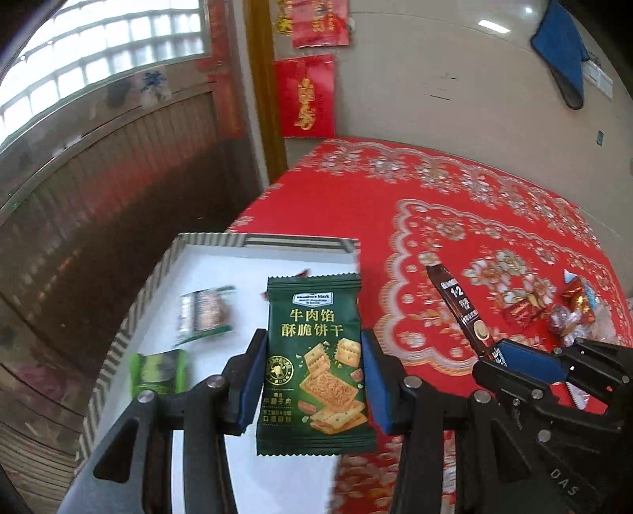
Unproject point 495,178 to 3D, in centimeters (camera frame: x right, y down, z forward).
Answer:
(45.3, -23.1, 44.2)

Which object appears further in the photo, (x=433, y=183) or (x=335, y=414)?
(x=433, y=183)

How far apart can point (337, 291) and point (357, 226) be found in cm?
21.1

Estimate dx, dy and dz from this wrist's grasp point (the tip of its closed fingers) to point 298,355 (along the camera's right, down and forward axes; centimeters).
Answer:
(-0.6, 0.4, -2.3)

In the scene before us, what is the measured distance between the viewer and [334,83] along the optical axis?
1.679ft

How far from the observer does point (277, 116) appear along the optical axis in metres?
0.62

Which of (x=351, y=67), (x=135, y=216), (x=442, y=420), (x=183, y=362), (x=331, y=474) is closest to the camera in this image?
(x=442, y=420)

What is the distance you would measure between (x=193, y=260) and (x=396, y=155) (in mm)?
487

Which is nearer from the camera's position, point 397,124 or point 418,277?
point 418,277

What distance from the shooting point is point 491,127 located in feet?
1.40

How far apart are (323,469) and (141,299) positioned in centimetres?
24.1

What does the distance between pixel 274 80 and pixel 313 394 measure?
2.492 ft

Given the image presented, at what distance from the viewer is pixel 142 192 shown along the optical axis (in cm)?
36.6

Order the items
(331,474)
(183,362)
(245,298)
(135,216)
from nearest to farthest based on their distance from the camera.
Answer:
(331,474), (183,362), (245,298), (135,216)

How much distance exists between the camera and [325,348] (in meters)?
0.11

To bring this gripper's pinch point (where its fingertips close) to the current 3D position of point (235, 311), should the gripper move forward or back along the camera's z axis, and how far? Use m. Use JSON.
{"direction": "forward", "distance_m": 0.106}

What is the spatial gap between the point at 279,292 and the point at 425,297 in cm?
17.6

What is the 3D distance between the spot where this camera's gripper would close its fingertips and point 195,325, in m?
0.13

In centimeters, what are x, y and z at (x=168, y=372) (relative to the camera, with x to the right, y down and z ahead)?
(-12.8, 8.9, 17.5)

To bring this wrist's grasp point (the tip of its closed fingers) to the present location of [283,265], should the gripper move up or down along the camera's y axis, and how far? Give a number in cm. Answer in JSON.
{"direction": "up", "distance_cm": 4.2}

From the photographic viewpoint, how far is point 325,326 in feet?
0.38

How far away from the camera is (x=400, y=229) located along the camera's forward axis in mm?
316

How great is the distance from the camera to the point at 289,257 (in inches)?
10.89

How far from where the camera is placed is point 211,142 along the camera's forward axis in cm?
49.7

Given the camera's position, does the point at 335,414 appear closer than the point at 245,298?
Yes

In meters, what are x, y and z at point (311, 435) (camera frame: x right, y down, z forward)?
(-0.001, 0.069, 0.086)

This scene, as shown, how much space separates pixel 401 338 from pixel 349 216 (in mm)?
192
